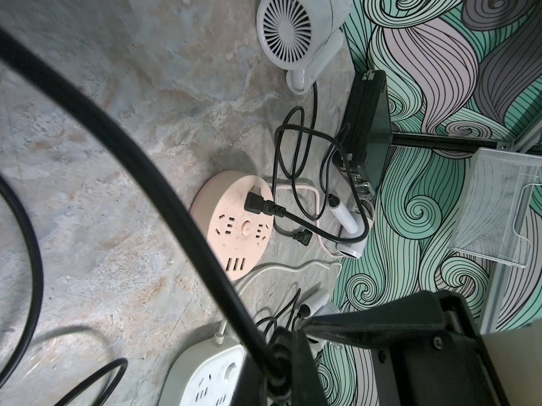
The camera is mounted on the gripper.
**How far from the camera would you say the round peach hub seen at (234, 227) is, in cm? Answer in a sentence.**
The distance between the lens and the round peach hub seen at (234, 227) is 24.0 cm.

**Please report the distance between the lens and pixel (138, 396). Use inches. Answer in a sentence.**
From the lens, pixel (138, 396) is about 8.7 in away.

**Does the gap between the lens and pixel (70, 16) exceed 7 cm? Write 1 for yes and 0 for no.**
1

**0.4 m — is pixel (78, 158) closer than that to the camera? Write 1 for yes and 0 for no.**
1

